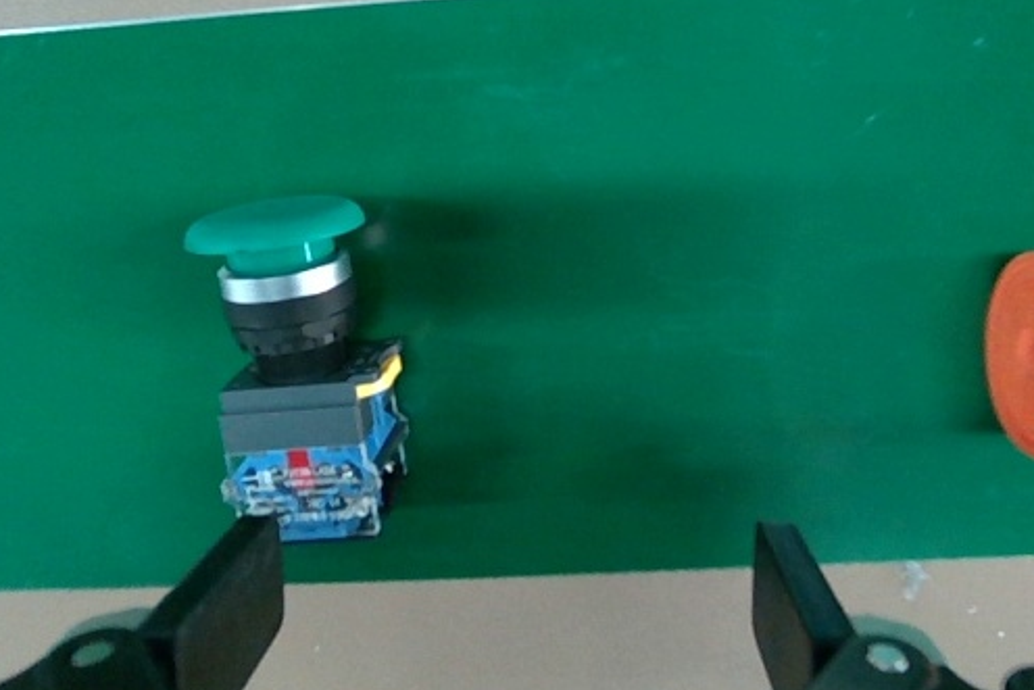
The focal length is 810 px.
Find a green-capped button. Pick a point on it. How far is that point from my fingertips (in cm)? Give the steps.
Where the fingertips would meet: pixel (525, 543), depth: about 16.4 cm
Green-capped button: pixel (269, 236), depth: about 17.1 cm
Forward = object depth - fingertip depth = 17.1 - 16.4 = 0.7 cm
Right of the fingertips: about -5.5 cm
Down from the fingertips: about -6.3 cm
Straight-line distance = sqrt(forward^2 + right^2 + down^2) = sqrt(0.7^2 + (-5.5)^2 + (-6.3)^2) = 8.4 cm
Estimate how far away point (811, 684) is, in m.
0.100
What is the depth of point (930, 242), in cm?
19.0
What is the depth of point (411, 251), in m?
0.195
